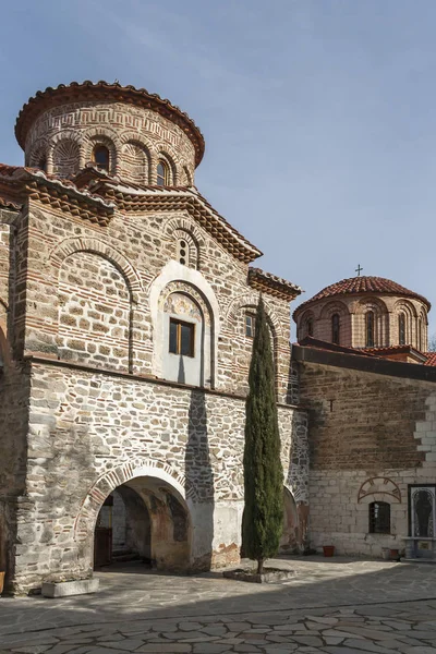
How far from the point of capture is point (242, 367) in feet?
48.2

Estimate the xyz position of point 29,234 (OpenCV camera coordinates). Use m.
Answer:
(-3.16, -1.55, 10.82)

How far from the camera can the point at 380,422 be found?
15.1 metres

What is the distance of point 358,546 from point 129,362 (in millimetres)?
7189

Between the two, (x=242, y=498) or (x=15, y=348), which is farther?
(x=242, y=498)

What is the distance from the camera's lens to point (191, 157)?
17953mm

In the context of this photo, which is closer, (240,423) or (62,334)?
(62,334)

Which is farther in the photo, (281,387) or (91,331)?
(281,387)

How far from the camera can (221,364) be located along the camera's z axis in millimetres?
14047

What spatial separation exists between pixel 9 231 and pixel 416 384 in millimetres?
9376

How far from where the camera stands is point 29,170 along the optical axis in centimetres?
1084

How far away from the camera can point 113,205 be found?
39.7 ft

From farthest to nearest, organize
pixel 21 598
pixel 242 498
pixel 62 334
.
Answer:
pixel 242 498
pixel 62 334
pixel 21 598

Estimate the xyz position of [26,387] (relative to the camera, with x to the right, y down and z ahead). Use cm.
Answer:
(-307, 97, 1031)

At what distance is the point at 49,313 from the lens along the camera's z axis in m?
10.9

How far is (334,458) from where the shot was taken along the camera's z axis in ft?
51.4

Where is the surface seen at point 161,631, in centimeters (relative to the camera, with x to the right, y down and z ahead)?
(-67, 364, 768)

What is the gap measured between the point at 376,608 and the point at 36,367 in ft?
20.6

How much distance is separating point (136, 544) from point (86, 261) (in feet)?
21.9

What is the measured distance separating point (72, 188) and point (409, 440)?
9164 millimetres

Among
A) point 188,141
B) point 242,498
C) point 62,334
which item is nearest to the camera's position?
point 62,334

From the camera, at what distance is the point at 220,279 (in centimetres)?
1452

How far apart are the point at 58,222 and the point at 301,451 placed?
827cm
